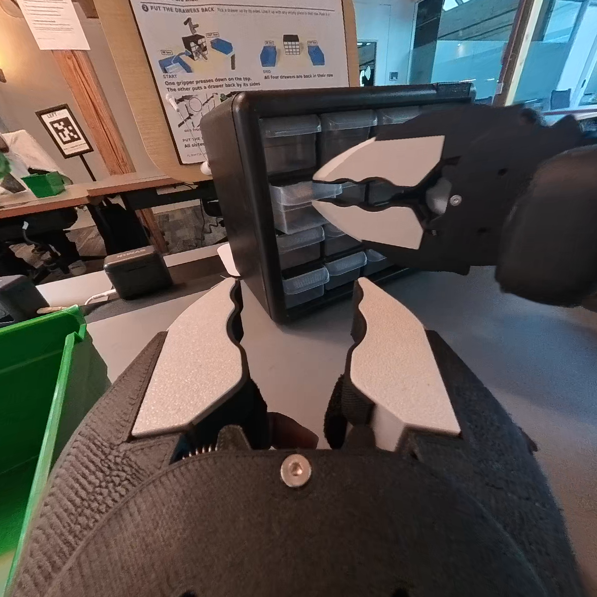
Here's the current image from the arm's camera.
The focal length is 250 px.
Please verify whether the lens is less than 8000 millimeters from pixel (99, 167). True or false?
true
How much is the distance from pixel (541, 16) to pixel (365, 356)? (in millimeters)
7584 millimeters
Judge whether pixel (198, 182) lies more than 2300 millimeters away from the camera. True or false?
false
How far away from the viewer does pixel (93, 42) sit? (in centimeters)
404.2 centimeters
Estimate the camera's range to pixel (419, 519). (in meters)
0.043 meters
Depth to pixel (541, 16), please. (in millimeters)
4257 millimeters
